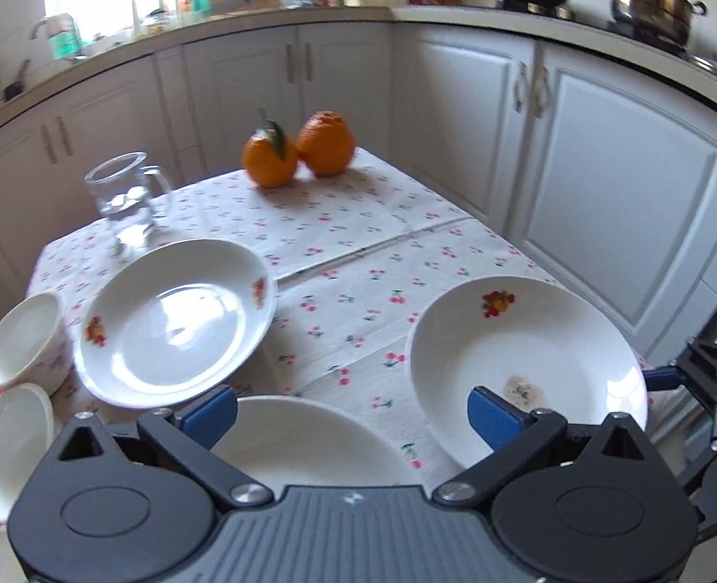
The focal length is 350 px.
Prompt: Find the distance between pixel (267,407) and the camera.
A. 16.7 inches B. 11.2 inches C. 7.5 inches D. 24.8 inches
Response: C.

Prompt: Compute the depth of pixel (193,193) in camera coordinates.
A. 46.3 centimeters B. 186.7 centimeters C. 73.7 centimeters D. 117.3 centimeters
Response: A.

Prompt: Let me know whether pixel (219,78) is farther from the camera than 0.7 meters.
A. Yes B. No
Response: A.

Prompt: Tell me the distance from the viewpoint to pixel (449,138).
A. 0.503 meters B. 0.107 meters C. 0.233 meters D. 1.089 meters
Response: D.

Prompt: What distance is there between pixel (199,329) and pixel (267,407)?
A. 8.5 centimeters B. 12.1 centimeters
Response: B.

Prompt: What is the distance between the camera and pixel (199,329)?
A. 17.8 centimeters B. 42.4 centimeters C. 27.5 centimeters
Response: C.

